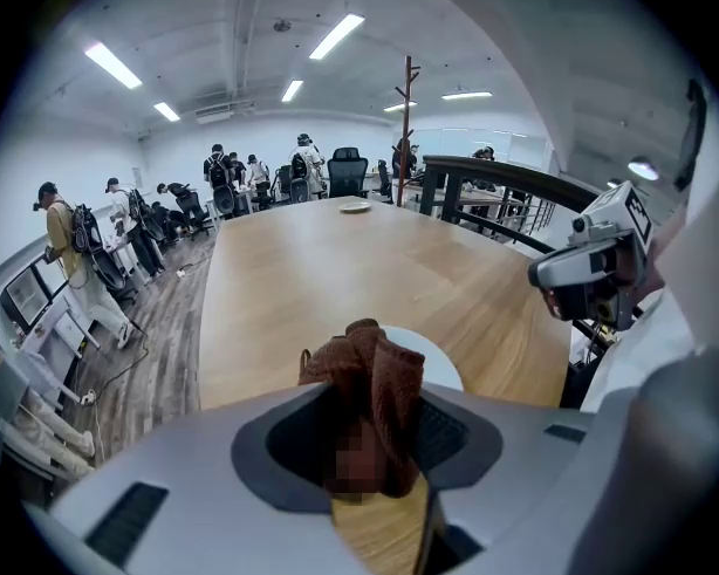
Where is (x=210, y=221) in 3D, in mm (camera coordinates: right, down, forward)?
(-3035, -1352, 2884)

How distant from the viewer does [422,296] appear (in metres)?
0.264

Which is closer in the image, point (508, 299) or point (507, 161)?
point (508, 299)

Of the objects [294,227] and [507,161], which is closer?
[294,227]

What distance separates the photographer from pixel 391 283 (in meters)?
0.292

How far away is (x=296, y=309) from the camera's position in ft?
0.803

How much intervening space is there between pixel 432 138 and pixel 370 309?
16.623 ft

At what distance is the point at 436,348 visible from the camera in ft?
0.576

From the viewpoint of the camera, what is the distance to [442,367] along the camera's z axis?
0.160m

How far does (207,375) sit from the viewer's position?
15.5cm

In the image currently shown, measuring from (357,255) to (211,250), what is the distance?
2.912 metres

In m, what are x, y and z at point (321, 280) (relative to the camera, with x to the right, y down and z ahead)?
(-0.066, -0.012, 0.302)

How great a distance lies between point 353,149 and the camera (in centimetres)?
167.5

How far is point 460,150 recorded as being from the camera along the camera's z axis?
9.934ft

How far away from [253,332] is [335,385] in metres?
0.169

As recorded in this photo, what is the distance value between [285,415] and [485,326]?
0.254 meters

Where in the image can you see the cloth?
(372, 397)

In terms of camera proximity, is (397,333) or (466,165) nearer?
(397,333)

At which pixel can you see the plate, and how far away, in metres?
(438, 355), 0.170 metres
